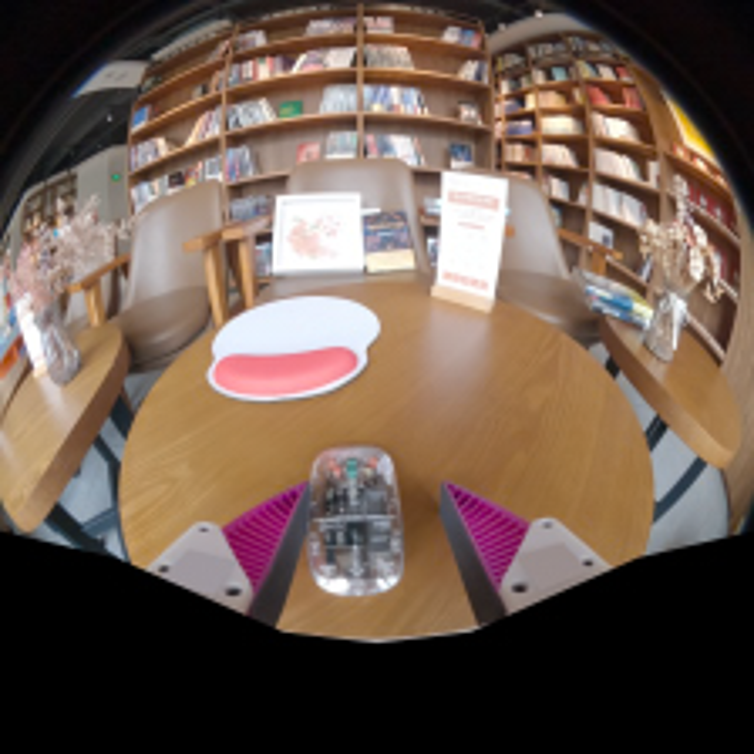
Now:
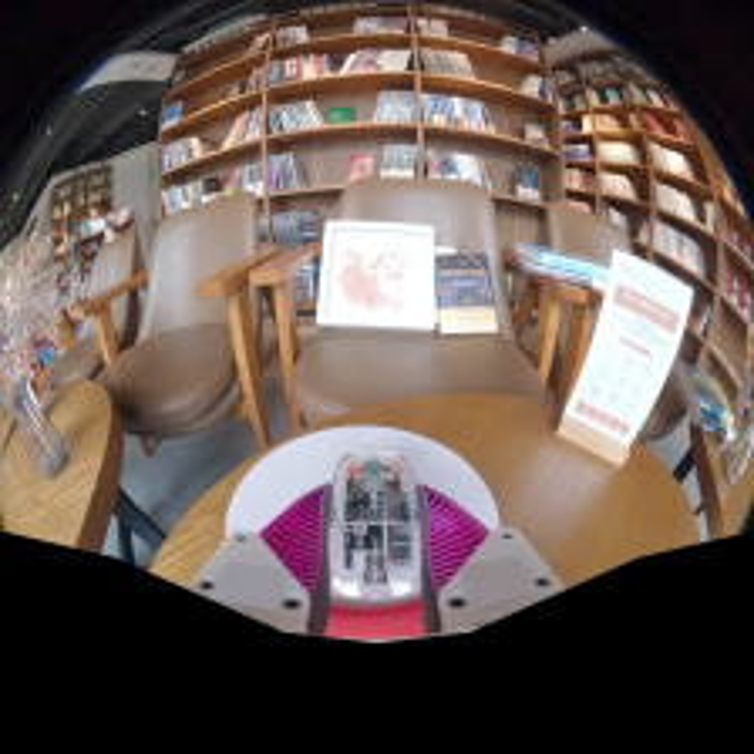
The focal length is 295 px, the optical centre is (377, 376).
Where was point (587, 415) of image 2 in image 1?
[453, 280]
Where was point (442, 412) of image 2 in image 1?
[352, 290]
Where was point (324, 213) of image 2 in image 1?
[275, 195]
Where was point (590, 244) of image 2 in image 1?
hidden
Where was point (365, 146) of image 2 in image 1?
[312, 135]
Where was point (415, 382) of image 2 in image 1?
hidden
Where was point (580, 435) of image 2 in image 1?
[451, 295]
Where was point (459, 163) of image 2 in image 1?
[395, 144]
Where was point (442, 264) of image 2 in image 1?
[368, 221]
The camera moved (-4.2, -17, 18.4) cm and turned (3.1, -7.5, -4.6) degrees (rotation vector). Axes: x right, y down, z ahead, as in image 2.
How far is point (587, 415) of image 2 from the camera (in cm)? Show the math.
In image 1: (453, 280)
Lens distortion: too large to triangulate
Estimated depth ≈ 27.5 cm
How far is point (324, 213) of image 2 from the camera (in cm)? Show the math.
In image 1: (275, 195)
Lens distortion: too large to triangulate
Estimated depth ≈ 171.9 cm
